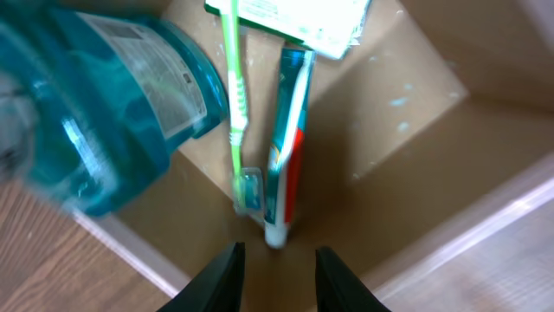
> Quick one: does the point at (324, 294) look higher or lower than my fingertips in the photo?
Lower.
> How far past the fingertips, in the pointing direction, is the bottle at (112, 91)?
2.0 cm.
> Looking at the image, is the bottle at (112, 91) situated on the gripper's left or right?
Left.
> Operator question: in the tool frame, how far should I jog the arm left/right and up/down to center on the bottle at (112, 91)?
5.3 cm to the left, 5.1 cm up.
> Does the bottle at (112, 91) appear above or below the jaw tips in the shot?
Above.
